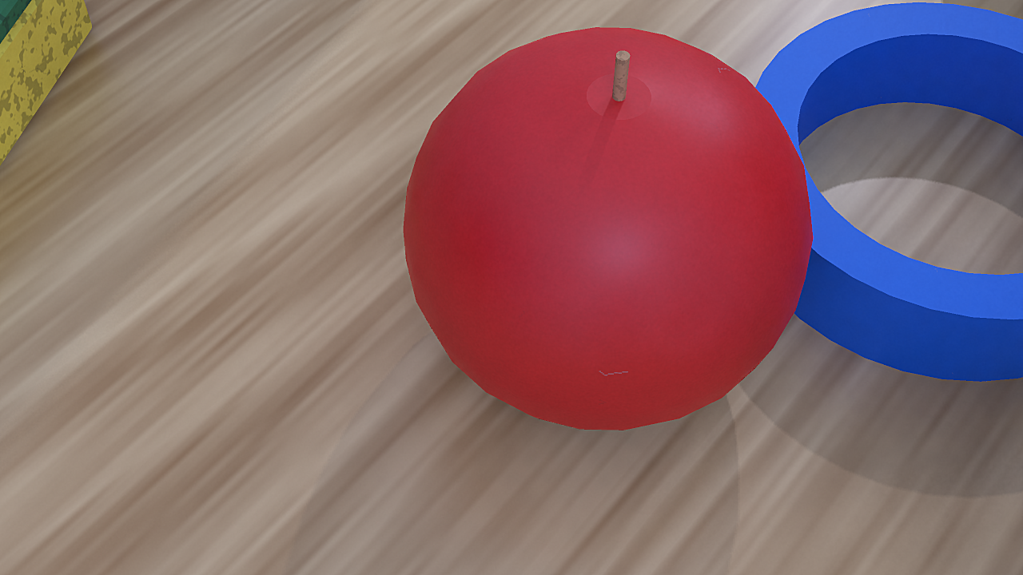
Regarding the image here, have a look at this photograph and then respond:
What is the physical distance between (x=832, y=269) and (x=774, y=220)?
0.163ft

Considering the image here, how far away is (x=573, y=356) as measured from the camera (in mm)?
244

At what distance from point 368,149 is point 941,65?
148 mm

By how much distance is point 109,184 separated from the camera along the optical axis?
1.096ft

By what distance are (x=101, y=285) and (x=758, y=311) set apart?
0.516 ft

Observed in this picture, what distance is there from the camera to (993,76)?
1.114 ft

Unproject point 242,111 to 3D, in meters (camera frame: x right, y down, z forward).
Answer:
(-0.070, -0.046, 0.350)

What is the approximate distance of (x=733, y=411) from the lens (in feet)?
0.969

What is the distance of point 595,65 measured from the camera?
0.826 feet

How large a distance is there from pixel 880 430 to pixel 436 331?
102 millimetres

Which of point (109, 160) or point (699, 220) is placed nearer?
point (699, 220)

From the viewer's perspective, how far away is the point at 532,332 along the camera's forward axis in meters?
0.244

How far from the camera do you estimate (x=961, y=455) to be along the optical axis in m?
0.289

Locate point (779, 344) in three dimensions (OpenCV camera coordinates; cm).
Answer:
(6.2, 1.3, 30.6)

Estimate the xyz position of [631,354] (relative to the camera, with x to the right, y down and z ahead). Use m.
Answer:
(0.022, 0.012, 0.243)

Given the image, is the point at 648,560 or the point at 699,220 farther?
the point at 648,560

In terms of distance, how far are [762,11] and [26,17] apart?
0.196 metres

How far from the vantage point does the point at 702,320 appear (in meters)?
0.242

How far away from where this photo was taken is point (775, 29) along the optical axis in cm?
37.0

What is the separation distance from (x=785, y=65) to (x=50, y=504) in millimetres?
197

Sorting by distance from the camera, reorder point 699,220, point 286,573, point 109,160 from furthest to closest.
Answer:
point 109,160
point 286,573
point 699,220

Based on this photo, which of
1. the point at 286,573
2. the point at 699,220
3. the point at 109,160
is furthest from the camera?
the point at 109,160
